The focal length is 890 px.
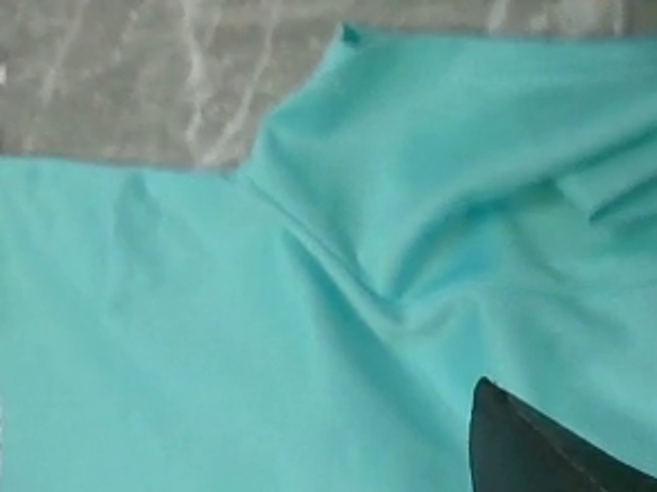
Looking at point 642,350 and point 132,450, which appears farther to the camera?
point 132,450

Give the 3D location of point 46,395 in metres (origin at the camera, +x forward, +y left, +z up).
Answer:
(0.347, 0.113, -0.060)

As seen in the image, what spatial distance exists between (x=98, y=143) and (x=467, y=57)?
5.73 inches

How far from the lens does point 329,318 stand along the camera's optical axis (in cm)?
31.2

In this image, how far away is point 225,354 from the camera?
0.324 metres

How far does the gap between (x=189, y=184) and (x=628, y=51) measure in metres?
0.157

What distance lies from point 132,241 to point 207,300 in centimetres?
4.0

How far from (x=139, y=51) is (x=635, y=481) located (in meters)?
0.288

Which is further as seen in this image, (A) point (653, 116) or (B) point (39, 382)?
(B) point (39, 382)

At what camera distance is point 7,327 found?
14.00 inches

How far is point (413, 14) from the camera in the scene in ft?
1.029

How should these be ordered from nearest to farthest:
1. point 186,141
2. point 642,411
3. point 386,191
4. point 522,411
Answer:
point 522,411 → point 642,411 → point 386,191 → point 186,141

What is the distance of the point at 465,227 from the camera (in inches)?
11.83

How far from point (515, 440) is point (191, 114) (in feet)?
0.789

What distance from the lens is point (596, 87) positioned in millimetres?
291

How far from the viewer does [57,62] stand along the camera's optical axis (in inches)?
14.11

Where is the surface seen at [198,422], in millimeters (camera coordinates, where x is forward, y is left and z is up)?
(325, 49, -66)

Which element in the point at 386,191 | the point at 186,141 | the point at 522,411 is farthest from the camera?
the point at 186,141

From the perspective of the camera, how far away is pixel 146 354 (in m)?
0.334

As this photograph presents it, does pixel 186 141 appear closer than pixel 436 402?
No

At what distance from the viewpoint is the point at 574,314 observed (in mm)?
288

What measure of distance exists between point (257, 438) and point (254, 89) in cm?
12.7

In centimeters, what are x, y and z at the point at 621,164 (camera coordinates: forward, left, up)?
(28.4, -9.0, 2.5)
